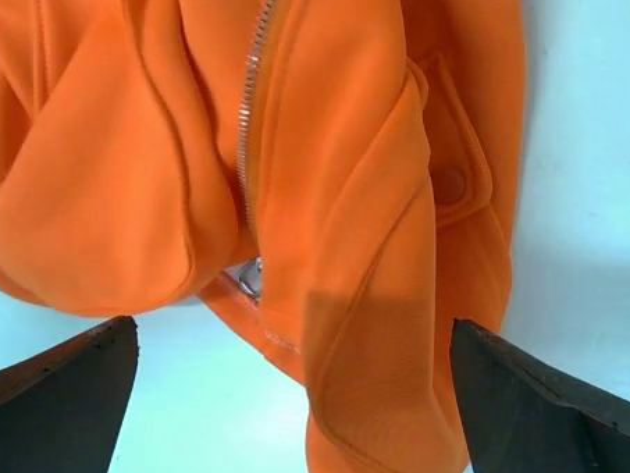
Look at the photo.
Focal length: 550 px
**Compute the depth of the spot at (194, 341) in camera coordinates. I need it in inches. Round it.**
12 in

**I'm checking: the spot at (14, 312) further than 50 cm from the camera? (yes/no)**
no

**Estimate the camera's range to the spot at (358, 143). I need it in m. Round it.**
0.17 m

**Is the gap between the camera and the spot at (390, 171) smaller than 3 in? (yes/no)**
no

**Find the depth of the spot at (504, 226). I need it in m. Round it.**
0.23 m

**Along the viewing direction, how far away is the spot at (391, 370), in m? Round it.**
0.17 m

